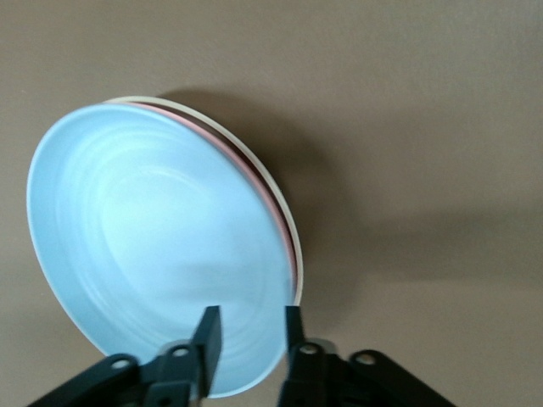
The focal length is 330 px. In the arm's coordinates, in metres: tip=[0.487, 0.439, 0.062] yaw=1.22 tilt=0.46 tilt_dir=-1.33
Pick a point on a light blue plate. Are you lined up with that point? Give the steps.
Light blue plate: at (151, 231)
Where the gripper would land: (277, 286)
Error right in the image ≈ -0.090 m
Error up in the image ≈ 0.020 m
Image right, in the arm's axes = (cos(yaw), sin(yaw)) = (cos(1.22), sin(1.22)) = (0.344, 0.939)
Image up, in the arm's axes = (-sin(yaw), cos(yaw)) = (-0.939, 0.344)
Move = error right × image right + error up × image up = -0.090 × (0.344, 0.939) + 0.020 × (-0.939, 0.344) = (-0.050, -0.078) m
Target = tip + move = (0.487, 0.439) + (-0.050, -0.078) = (0.437, 0.361) m
Distance to move = √((-0.050)² + (-0.078)²) = 0.093 m
Lined up (within 0.02 m)? 0.093 ≥ 0.02, so no
